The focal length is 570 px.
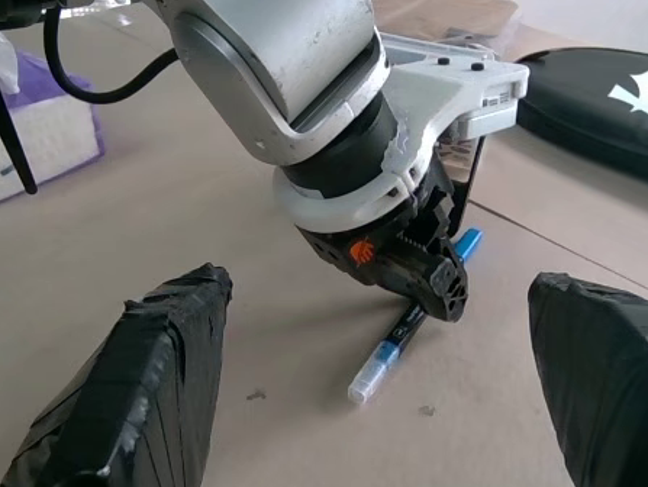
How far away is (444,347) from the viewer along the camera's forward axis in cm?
26.4

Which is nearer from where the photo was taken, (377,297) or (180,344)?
(180,344)

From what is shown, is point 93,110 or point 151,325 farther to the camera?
point 93,110

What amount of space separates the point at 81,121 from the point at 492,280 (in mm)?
272

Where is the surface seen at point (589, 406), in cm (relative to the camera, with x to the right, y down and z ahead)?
(3.7, 2.3, 7.9)

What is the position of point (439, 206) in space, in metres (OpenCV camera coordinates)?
(0.047, -0.015, 0.233)

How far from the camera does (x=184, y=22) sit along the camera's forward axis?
16.3 centimetres

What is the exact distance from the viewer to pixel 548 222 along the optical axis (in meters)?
0.354

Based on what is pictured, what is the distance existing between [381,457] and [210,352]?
147 mm

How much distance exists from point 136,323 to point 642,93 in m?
0.496

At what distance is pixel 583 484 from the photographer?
0.081 m

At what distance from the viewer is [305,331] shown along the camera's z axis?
0.268 metres

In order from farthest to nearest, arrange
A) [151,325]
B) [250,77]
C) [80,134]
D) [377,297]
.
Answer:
[80,134], [377,297], [250,77], [151,325]

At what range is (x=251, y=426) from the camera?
0.226 m

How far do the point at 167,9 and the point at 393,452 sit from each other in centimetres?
17.5

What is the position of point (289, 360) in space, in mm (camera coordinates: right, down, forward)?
(-16, 52, 254)

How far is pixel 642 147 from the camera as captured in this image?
1.324 feet

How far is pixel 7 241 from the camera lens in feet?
1.026

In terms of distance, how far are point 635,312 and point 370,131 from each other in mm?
138

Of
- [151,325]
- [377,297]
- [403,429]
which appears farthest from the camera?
[377,297]

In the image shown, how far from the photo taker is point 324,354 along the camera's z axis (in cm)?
25.7

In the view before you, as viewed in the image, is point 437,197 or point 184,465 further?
point 437,197

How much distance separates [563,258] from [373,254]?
147mm
